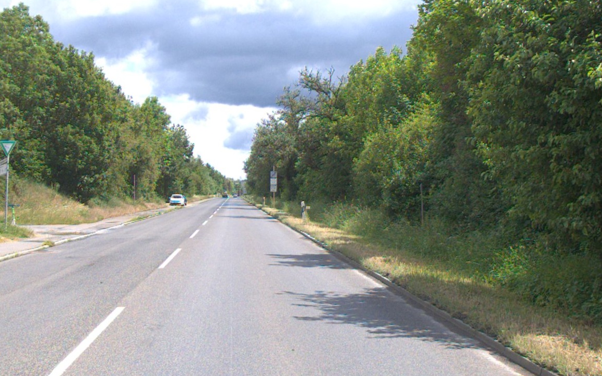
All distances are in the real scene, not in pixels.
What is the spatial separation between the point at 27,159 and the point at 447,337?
4356 cm

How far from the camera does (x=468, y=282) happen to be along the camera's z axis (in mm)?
14270

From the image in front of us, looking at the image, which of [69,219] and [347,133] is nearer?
[69,219]

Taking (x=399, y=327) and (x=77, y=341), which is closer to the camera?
(x=77, y=341)

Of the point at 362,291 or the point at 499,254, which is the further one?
the point at 499,254

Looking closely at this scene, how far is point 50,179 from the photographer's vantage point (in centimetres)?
5071

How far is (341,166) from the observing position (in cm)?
5161

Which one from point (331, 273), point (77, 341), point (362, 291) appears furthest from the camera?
point (331, 273)

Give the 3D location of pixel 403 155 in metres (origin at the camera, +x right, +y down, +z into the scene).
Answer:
(3.90, -1.18, 32.42)

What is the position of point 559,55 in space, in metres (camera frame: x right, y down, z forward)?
(3.16, -1.54, 10.46)

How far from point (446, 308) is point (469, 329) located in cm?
135

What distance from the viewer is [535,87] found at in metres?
11.9

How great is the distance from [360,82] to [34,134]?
21016 mm

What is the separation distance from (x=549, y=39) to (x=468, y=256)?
7.10 meters

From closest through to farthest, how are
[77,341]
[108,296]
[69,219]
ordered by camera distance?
[77,341]
[108,296]
[69,219]

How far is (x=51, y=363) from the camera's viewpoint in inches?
295

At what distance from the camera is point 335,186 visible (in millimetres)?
54550

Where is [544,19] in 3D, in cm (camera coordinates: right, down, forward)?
(321, -212, 1134)

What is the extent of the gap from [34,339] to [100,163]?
46768mm

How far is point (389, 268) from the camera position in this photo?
51.8 ft

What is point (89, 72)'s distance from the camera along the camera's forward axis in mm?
52901

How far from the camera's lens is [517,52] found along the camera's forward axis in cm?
1088

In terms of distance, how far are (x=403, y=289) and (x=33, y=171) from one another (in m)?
39.7
